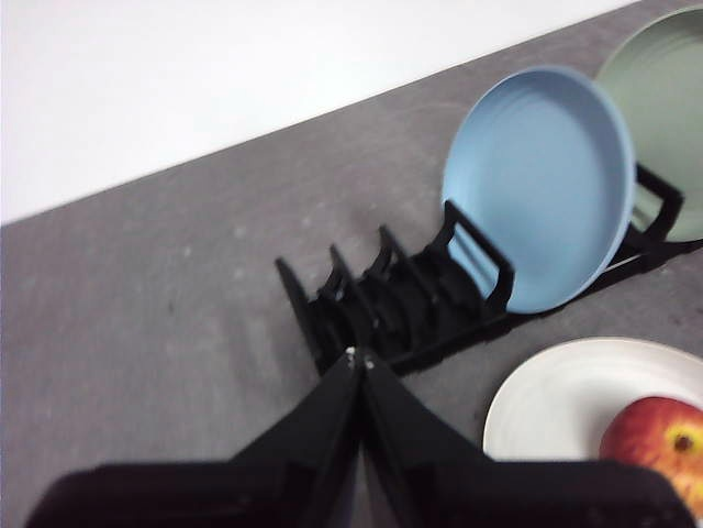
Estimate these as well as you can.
Prompt: Can you tell how far the rack located at x=385, y=309 is from the camera?
Response: Maybe 0.456 m.

Prompt: camera to the apple located at x=659, y=439 distance pls
Response: The depth is 0.312 m.

Prompt: Along the viewing direction, how far away is the spot at pixel x=194, y=330?
Response: The depth is 0.503 m.

Prompt: Compute the norm of the vector from the apple located at x=659, y=439 to the rack located at x=385, y=309.
Response: My estimate is 0.228 m.

Prompt: Which is at less depth: the plate located at x=560, y=397 or the spot at pixel x=215, y=393?
Response: That's the plate located at x=560, y=397.

Prompt: closest to cam between the spot at pixel x=81, y=108 and the spot at pixel x=464, y=416?
Response: That would be the spot at pixel x=464, y=416.

Prompt: Say the depth of the spot at pixel x=499, y=339.
Response: It's roughly 0.441 m from the lens.

Prompt: What distance separates the plate located at x=560, y=397 from the spot at pixel x=215, y=393?
Response: I get 0.290 m.

